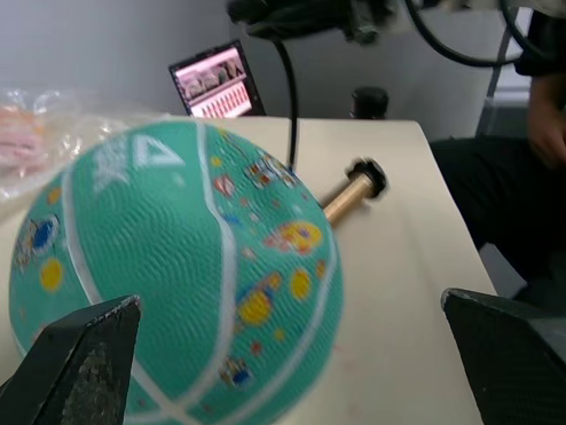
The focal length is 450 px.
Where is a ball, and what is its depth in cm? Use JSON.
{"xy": [175, 286], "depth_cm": 15.6}
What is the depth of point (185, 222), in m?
0.161
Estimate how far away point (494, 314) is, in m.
0.082
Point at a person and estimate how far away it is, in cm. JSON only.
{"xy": [559, 116], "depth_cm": 87.5}
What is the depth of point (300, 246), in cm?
17.7
